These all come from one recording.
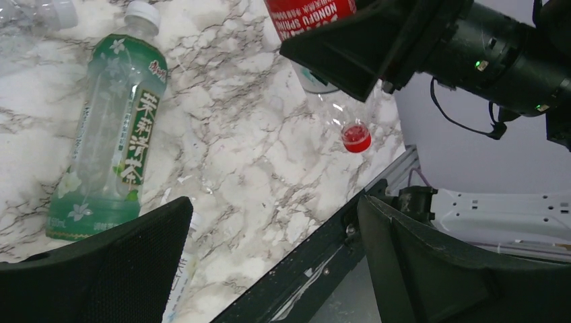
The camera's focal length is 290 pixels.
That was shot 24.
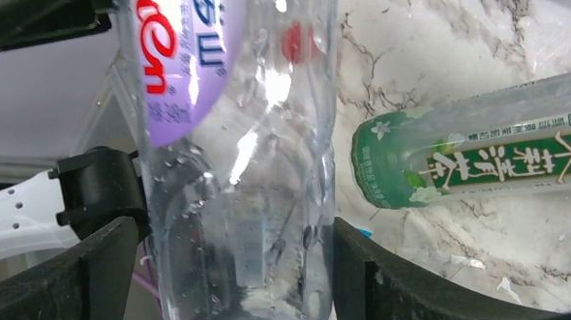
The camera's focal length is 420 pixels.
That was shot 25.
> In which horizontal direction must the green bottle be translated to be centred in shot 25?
left
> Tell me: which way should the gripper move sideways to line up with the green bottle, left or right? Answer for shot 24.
left
